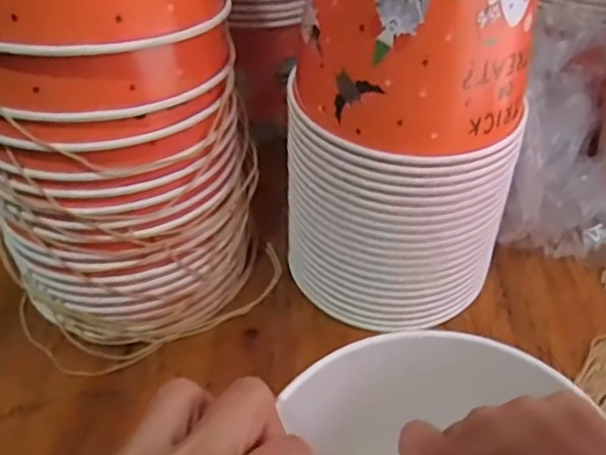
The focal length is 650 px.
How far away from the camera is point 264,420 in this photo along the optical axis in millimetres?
257

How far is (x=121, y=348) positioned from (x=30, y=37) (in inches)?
8.99

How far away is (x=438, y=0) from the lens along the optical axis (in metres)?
0.334

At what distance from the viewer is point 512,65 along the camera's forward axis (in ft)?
1.223

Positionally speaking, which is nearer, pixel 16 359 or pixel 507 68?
pixel 507 68

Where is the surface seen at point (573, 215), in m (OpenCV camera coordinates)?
(0.228, -0.010, 0.523)

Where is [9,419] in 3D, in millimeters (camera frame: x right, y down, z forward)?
(-185, 122, 449)

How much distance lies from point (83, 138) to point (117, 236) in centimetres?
7.1

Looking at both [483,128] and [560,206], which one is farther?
[560,206]

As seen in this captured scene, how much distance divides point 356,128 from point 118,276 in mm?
185

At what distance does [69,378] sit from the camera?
1.542 feet

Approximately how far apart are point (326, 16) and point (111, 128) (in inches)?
5.45

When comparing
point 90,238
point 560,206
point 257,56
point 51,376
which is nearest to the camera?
point 90,238

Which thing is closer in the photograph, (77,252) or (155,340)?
(77,252)

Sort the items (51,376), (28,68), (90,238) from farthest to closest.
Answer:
(51,376) → (90,238) → (28,68)

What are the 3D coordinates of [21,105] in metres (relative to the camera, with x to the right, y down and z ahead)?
(-0.147, -0.065, 0.366)

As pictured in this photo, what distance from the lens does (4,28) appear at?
34.3cm

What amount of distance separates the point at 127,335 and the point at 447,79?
11.34 inches

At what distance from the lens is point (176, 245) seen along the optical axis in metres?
0.449

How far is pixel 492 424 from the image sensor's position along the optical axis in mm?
259

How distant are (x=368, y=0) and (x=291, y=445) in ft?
0.755

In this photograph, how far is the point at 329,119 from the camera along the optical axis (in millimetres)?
400

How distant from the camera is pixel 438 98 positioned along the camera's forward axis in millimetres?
366
